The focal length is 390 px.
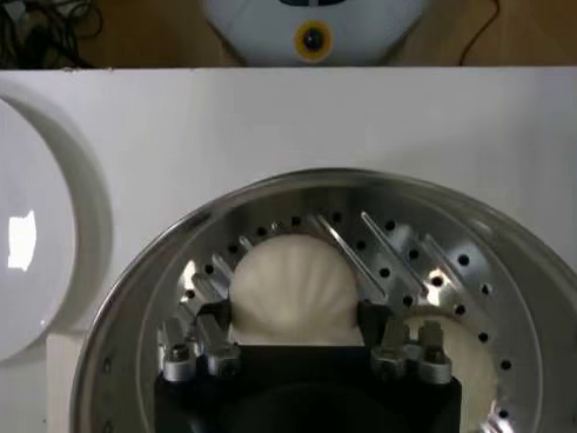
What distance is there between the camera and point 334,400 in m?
0.13

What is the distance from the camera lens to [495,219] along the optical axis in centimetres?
18.3

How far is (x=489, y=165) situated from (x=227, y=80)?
0.927 ft

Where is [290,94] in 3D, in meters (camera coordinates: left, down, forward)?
(-0.002, -0.126, 0.398)

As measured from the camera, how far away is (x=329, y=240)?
262 millimetres

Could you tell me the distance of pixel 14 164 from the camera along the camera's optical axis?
409 millimetres

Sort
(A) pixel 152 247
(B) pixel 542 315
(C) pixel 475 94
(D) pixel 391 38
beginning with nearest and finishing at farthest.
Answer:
(A) pixel 152 247 → (B) pixel 542 315 → (C) pixel 475 94 → (D) pixel 391 38

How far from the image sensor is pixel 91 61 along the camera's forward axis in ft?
3.66

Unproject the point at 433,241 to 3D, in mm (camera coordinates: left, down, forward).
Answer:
(-96, 17, 259)

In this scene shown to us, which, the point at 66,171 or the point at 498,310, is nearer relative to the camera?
the point at 498,310

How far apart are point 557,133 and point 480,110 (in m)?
0.08

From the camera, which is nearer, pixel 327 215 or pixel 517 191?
pixel 327 215

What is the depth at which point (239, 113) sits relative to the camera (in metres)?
0.40

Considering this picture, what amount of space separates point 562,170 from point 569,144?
0.03 metres

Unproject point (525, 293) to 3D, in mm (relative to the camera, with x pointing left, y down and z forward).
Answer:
(-153, 50, 252)

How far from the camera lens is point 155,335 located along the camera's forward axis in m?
0.27

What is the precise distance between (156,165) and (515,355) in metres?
0.36

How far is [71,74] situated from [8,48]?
0.81 meters

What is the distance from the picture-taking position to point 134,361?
0.27m

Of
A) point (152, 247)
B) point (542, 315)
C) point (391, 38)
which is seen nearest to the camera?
point (152, 247)

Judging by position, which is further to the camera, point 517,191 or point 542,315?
point 517,191

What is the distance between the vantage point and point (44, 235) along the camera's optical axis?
414 mm

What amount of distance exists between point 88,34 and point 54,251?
0.96 meters
